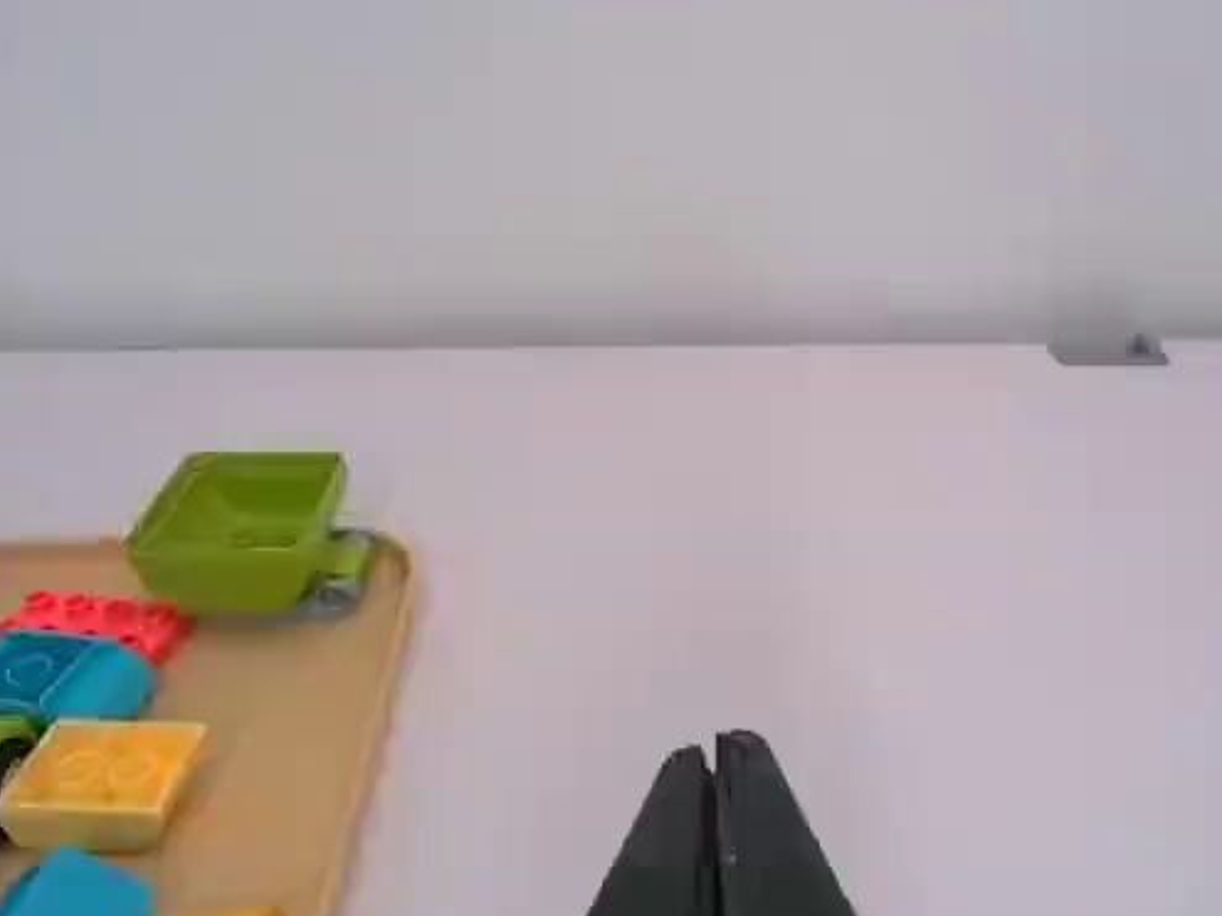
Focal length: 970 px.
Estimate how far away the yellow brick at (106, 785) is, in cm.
27.7
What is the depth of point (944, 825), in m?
0.302
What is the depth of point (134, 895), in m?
0.263
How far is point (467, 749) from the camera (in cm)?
32.4
